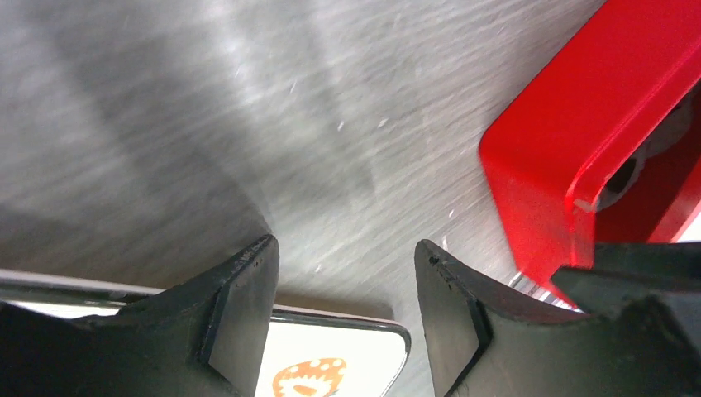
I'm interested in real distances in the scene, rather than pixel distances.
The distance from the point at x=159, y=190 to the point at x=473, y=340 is 0.101 m.
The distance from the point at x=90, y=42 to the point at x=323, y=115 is 0.073 m.
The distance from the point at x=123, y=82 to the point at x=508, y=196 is 0.201 m.
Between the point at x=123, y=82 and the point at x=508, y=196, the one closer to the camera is the point at x=123, y=82.
